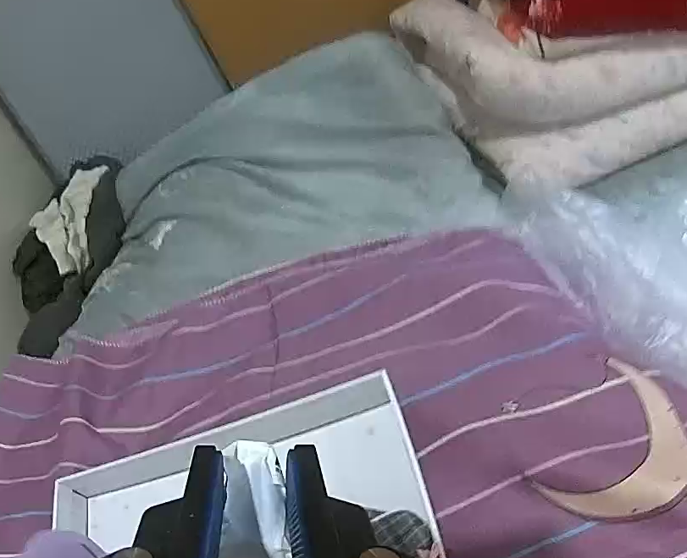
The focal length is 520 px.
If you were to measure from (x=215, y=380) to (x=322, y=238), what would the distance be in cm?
22.9

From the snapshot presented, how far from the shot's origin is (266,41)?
91.7cm

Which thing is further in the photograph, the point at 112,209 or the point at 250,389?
the point at 112,209

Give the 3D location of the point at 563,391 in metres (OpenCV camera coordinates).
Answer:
(0.139, 0.066, 0.297)

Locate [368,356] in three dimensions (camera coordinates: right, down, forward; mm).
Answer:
(20, 58, 387)

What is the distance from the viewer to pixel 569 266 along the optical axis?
15.81 inches

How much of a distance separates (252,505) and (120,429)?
350mm

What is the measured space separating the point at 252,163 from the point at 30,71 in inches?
22.87

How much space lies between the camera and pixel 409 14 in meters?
0.797

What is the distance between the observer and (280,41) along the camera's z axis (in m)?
0.921

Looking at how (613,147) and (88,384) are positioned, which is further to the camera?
(613,147)

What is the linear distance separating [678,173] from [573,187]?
0.169 metres

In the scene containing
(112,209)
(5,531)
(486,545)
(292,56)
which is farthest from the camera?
(292,56)

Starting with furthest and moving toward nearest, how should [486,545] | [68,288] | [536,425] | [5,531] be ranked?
1. [68,288]
2. [5,531]
3. [536,425]
4. [486,545]

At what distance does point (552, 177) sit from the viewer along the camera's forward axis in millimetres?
617

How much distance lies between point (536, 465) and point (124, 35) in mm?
975

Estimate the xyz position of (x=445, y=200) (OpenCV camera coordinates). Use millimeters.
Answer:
(123, -93, 605)

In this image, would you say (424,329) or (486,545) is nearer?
(486,545)

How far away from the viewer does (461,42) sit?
0.586 meters

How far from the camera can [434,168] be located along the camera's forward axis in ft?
2.120

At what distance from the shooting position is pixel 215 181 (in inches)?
27.17

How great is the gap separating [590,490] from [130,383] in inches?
15.29

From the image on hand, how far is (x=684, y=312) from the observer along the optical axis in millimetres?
337
